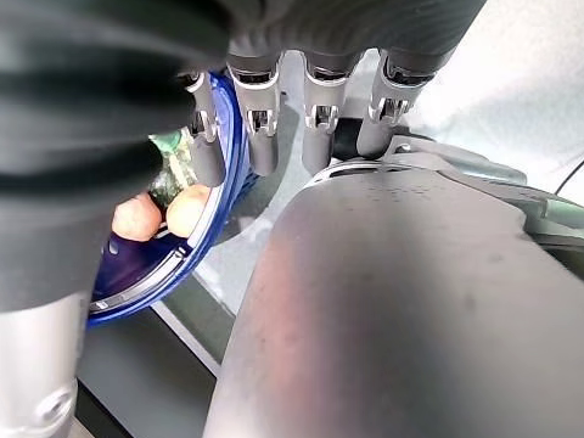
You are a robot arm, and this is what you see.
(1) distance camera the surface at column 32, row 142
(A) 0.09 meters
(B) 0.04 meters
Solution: B
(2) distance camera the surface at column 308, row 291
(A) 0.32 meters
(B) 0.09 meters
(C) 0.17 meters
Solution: B
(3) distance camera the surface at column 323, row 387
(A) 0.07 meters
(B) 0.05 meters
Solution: A
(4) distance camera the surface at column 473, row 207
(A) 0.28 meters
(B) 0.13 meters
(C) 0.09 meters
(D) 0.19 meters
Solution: B
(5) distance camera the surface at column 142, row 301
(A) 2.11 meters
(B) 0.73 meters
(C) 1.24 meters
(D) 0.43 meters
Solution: D
